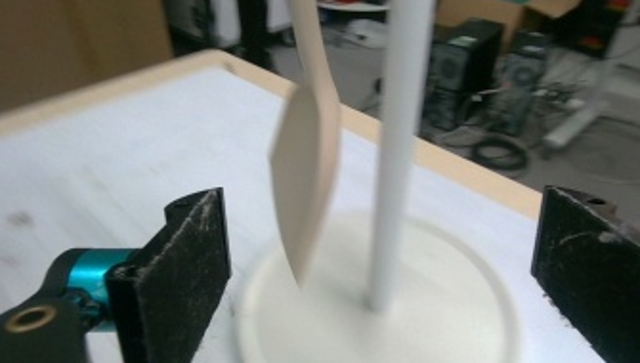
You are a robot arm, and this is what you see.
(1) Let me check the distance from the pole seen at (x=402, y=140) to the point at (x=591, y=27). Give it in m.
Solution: They're about 2.790 m apart.
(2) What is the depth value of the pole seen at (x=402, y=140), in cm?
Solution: About 21.6 cm from the camera.
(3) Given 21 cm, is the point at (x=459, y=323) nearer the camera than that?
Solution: no
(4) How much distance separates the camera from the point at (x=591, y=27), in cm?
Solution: About 237.0 cm.
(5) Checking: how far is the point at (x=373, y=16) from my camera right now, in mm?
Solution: Depth: 2907 mm.
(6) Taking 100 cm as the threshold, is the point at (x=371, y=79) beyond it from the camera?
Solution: yes
